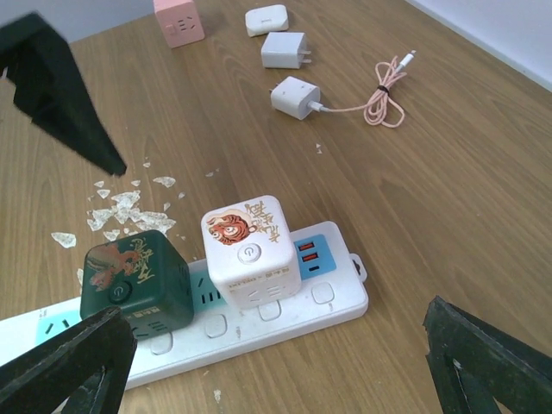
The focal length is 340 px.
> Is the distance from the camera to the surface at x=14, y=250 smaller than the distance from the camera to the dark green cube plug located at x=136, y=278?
no
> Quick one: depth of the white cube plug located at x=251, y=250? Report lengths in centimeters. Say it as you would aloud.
twenty-one centimetres
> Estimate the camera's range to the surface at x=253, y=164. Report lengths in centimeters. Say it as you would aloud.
thirty-seven centimetres
